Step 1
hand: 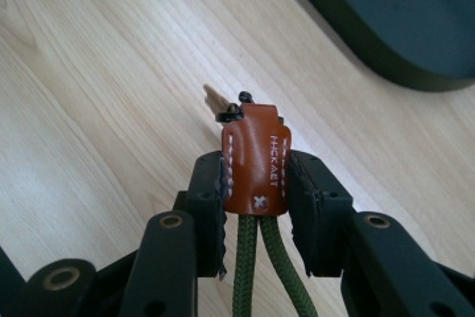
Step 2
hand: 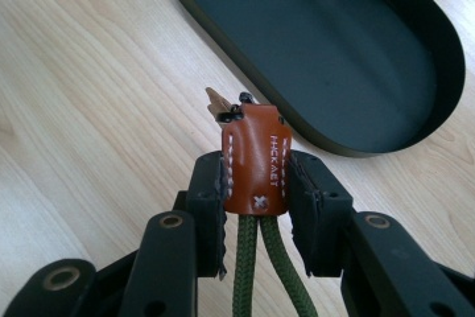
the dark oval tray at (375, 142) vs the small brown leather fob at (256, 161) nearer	The small brown leather fob
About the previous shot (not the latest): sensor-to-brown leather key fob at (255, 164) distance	3.8 in
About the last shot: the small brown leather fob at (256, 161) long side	1.4 in
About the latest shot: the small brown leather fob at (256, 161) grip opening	0.9 in
